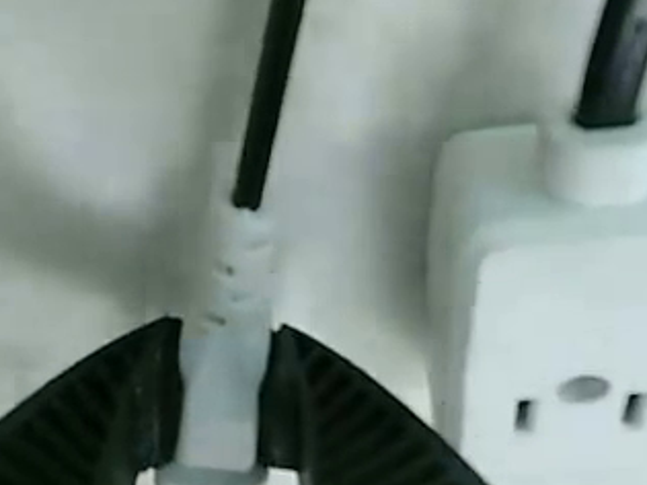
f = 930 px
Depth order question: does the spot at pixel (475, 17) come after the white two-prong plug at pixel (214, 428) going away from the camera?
No
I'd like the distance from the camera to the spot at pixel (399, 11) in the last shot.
About 0.096 m
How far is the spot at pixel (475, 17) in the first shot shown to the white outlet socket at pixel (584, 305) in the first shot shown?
About 0.033 m
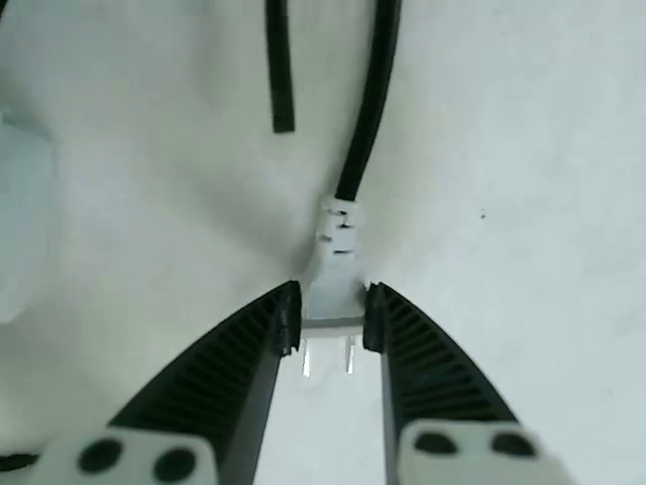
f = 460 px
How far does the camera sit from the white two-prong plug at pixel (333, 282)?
About 0.125 m
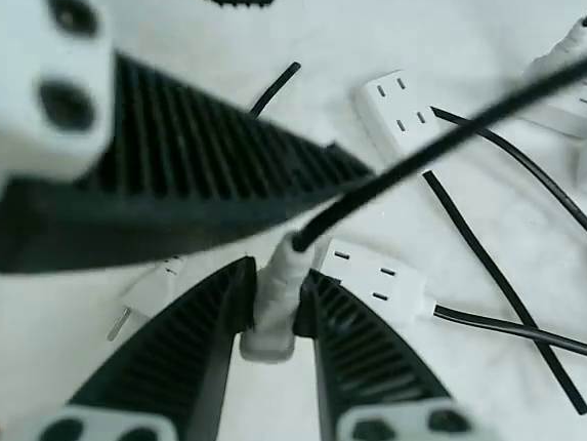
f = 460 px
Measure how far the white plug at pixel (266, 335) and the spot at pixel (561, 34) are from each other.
About 0.301 m
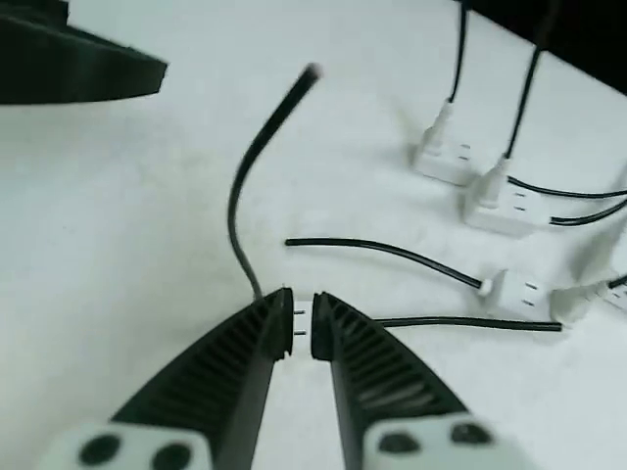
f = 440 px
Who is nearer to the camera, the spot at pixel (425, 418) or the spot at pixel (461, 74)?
The spot at pixel (425, 418)
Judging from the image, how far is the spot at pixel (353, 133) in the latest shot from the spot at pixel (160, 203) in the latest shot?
About 0.152 m
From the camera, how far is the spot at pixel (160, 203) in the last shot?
About 0.296 m
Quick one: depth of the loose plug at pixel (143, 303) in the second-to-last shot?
About 0.226 m
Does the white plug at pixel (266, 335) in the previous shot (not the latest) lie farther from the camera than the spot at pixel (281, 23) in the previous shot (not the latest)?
No
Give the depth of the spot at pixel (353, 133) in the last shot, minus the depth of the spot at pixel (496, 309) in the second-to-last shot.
0.110 m
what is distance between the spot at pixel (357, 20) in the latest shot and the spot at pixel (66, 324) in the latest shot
About 0.354 m
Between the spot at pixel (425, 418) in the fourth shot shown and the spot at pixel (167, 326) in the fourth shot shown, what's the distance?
About 0.204 m
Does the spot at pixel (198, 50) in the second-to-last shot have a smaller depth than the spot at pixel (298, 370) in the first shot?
No
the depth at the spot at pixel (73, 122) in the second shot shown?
About 0.118 m
